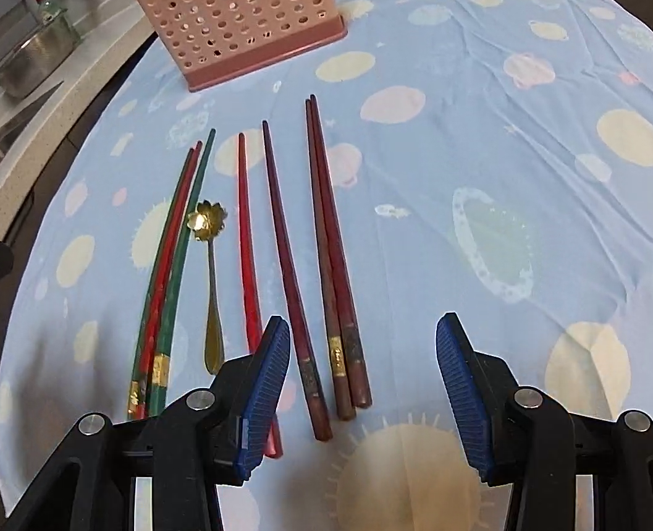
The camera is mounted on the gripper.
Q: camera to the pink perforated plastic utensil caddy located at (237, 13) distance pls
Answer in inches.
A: 11.8in
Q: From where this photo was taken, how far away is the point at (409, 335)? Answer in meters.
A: 0.171m
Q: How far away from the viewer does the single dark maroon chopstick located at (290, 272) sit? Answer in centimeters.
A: 20.8cm
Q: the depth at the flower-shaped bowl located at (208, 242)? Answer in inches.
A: 9.6in
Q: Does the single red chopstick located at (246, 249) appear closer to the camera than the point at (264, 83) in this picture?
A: yes
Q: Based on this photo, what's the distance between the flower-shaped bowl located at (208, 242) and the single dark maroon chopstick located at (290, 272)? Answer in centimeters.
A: 7.0cm
